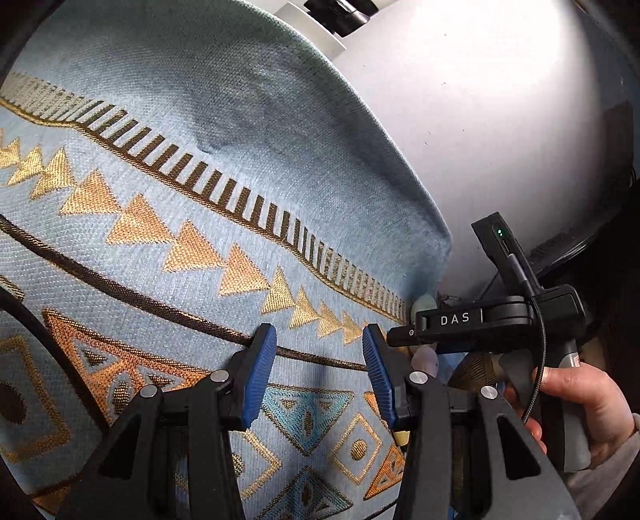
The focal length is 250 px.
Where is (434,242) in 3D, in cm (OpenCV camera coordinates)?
(12.9, -2.7, 24.8)

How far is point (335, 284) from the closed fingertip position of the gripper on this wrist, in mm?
67

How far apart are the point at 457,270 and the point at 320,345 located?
1.054 feet

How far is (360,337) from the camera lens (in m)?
0.192

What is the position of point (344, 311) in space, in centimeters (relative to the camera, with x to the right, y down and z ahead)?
(2.1, 3.5, 19.0)

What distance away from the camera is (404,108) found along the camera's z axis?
0.180 m

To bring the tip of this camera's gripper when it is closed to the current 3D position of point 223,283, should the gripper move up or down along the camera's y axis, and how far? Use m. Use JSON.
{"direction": "up", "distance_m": 0.027}

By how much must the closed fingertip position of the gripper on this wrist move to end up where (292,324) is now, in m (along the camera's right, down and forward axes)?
(-0.014, -0.001, 0.012)

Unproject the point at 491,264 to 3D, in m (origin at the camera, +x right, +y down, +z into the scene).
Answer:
(0.315, -0.004, 0.364)

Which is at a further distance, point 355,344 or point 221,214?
point 355,344

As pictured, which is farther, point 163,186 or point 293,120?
point 293,120

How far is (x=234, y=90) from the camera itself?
99 millimetres

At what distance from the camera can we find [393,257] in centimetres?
24.0

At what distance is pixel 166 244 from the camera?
0.087 m

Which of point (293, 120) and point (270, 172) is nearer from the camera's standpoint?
point (293, 120)

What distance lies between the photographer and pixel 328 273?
18.7 cm

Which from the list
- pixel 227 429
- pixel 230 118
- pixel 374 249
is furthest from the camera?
pixel 374 249

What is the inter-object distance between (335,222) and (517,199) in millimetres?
282

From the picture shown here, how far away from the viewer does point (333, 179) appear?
0.165 meters

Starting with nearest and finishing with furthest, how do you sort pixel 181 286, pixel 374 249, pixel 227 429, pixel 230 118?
pixel 227 429, pixel 181 286, pixel 230 118, pixel 374 249

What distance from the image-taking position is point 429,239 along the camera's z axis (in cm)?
24.2

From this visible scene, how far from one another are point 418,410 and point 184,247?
0.350 ft

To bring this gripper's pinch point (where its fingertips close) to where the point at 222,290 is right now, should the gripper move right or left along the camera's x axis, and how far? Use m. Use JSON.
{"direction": "left", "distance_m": 0.041}

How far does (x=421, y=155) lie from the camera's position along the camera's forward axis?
0.717 ft

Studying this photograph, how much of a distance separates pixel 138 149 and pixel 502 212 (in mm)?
400

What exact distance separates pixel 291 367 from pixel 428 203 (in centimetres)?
17.3

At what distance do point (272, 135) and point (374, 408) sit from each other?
0.206 meters
